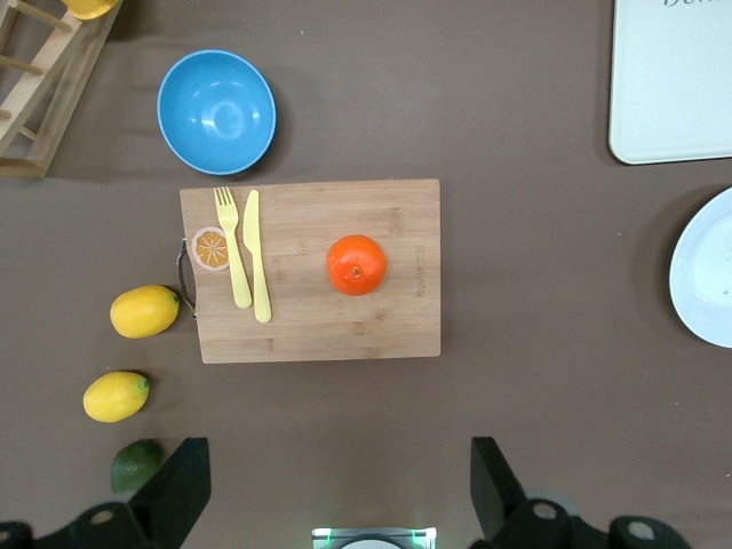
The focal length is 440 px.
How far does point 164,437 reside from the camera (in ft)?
2.153

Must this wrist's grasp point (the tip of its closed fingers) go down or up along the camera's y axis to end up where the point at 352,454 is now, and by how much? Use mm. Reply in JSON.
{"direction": "down", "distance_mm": 199}

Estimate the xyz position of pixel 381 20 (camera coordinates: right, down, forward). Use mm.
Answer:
(14, -309, 524)

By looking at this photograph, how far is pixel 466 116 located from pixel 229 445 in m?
0.569

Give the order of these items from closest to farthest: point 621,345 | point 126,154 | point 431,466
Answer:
point 126,154, point 621,345, point 431,466

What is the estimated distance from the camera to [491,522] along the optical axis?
0.122m

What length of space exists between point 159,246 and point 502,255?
457mm

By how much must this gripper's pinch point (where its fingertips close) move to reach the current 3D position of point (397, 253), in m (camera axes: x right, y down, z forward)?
(0.046, -0.096, 0.410)

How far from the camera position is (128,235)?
58.5cm

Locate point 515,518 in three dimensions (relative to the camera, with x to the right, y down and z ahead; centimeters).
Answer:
(3.4, 5.6, 10.3)

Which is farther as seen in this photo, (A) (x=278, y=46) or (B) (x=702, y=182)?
(B) (x=702, y=182)

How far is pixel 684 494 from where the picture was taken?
0.671m

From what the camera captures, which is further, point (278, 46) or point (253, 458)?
point (253, 458)

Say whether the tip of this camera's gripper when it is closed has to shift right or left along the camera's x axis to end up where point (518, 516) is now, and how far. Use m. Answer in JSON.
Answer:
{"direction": "right", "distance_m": 0.045}

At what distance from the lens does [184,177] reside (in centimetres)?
56.8

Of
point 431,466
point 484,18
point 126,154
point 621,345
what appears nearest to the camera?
point 484,18

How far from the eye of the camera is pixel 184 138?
0.524 m

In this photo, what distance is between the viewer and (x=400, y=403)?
0.639 meters

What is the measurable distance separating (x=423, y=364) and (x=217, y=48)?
1.591ft

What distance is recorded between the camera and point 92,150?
1.839ft

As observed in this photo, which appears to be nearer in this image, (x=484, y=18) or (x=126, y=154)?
(x=484, y=18)

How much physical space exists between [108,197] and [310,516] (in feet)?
1.802

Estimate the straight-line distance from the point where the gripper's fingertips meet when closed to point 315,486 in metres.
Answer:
0.573

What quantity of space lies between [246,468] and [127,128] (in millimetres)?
504

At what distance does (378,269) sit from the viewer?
1.737 feet

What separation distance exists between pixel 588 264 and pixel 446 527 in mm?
454

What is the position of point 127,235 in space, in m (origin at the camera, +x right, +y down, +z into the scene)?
(-0.322, -0.059, 0.585)
